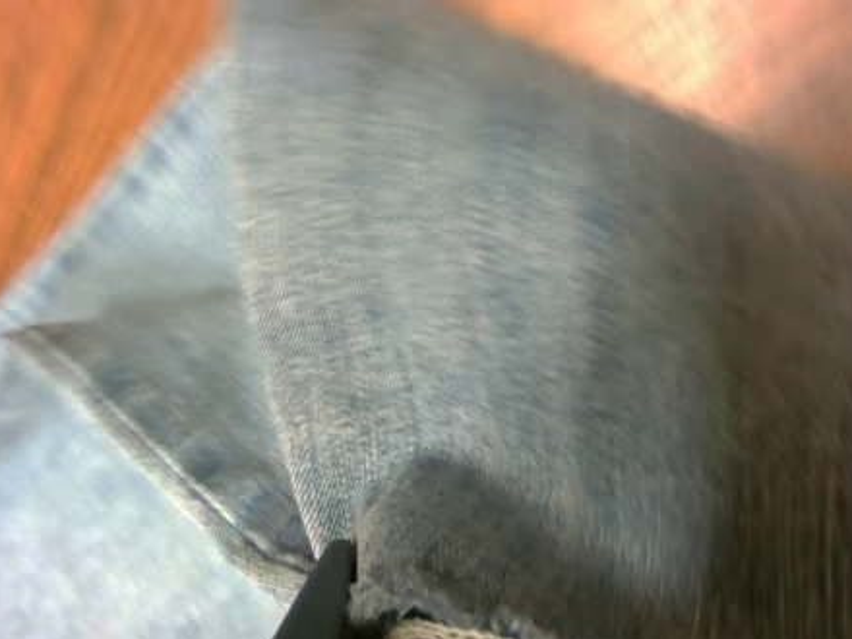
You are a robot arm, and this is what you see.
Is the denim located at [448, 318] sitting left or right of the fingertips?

Right.

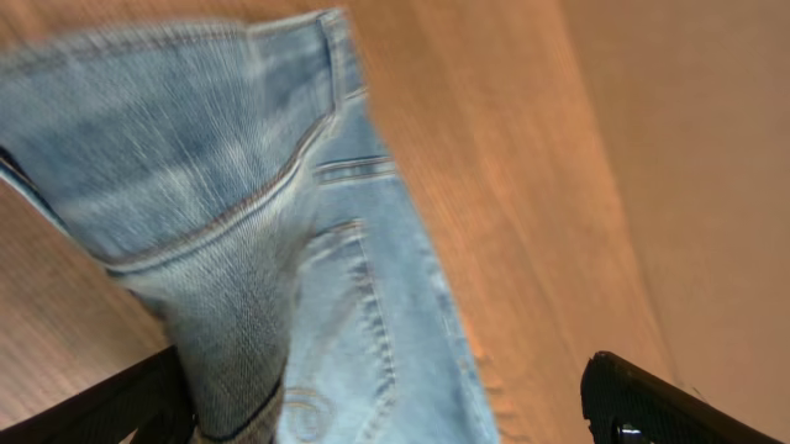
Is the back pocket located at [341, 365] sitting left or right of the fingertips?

Left.

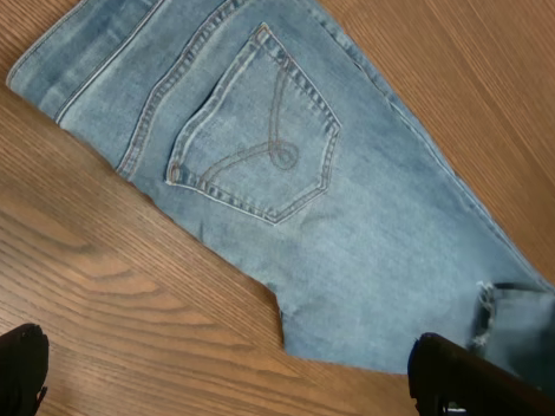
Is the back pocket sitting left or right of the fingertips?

Right.

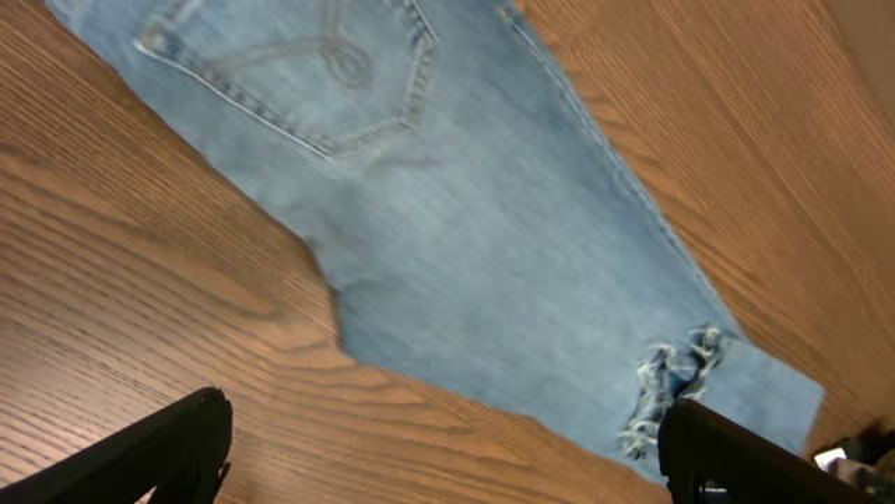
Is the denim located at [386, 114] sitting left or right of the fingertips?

Left.

